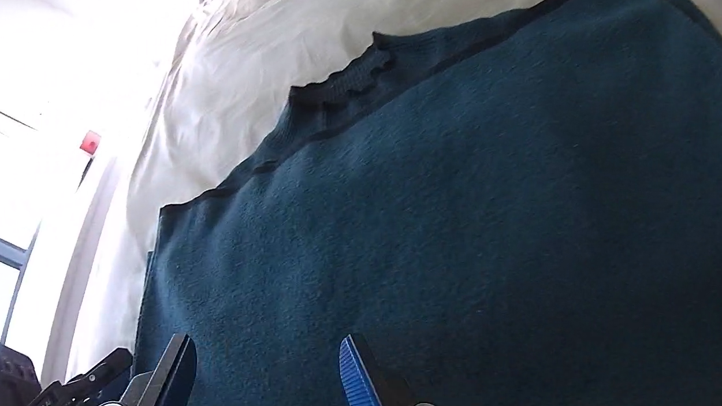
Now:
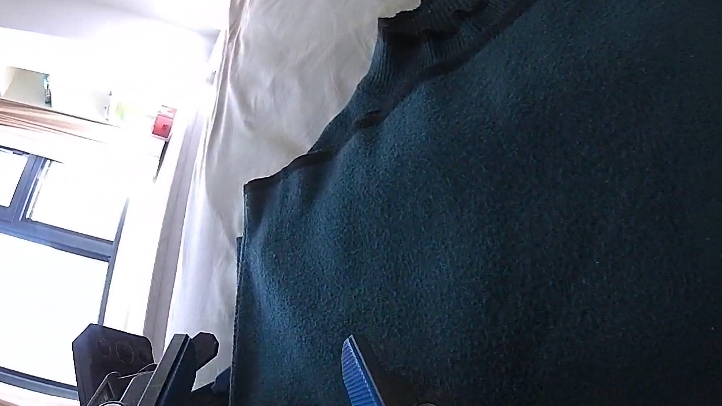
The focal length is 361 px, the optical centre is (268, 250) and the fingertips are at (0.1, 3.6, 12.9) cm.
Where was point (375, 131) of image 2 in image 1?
[268, 176]
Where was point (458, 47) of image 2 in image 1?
[344, 118]
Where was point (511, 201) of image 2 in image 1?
[346, 232]
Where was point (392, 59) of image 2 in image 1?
[293, 122]
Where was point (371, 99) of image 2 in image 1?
[271, 151]
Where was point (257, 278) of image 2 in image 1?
[161, 284]
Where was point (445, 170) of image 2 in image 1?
[306, 208]
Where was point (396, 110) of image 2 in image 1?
[286, 162]
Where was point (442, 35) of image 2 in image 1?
[335, 107]
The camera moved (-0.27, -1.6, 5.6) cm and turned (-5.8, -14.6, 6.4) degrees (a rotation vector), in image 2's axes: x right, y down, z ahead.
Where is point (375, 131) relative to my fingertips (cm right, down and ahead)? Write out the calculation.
In image 1: (268, 176)
Lens distortion: too large to triangulate
Depth ≈ 18.4 cm
Right of the camera ≈ 5.9 cm
Down from the camera ≈ -6.6 cm
From the fingertips = (right, down, depth) - fingertips = (5.9, -6.6, 18.4) - (0.1, 3.6, 12.9) = (5.8, -10.2, 5.5) cm
Is that point where the fingertips would close? no
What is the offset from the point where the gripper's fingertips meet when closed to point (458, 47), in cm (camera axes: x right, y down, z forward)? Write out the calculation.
In image 1: (344, 118)
Lens distortion: too large to triangulate
Depth ≈ 13.3 cm
Right of the camera ≈ 9.0 cm
Down from the camera ≈ -9.6 cm
From the fingertips = (right, down, depth) - fingertips = (9.0, -9.6, 13.3) - (0.1, 3.6, 12.9) = (8.9, -13.2, 0.4) cm
Is that point where the fingertips would close? no
